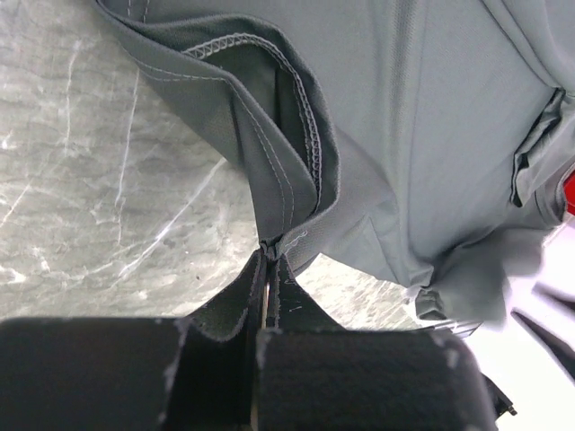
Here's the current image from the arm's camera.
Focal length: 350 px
How big is the depth gap between point [364, 244] and point [419, 359]? No need to be exact. Reply in plain English.
It's 273 mm farther away.

Which has the larger distance to the camera, point [361, 216] or point [507, 347]? Reply in plain English.
Point [507, 347] sits farther back.

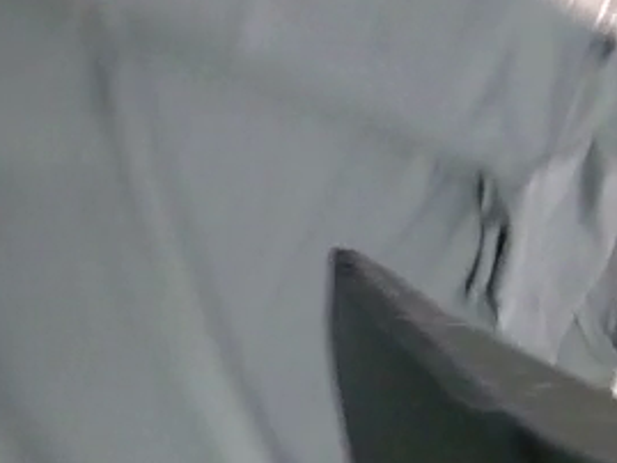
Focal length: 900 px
How big is the depth gap between point [441, 81] and point [63, 395]? No need to be exact. Reply in plain English.
It's 104 mm farther away.

Which has the larger distance to the camera, point [14, 441] or point [521, 214]? Reply in plain English.
Point [521, 214] sits farther back.

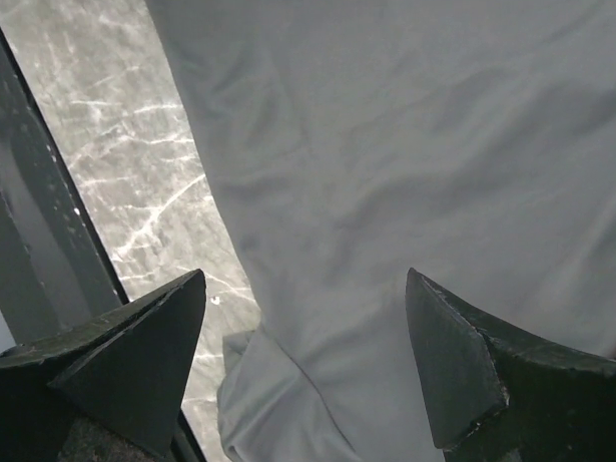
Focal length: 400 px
Which has the larger distance to the camera, point [505, 189] or point [154, 347]? Reply in plain English.
Point [505, 189] sits farther back.

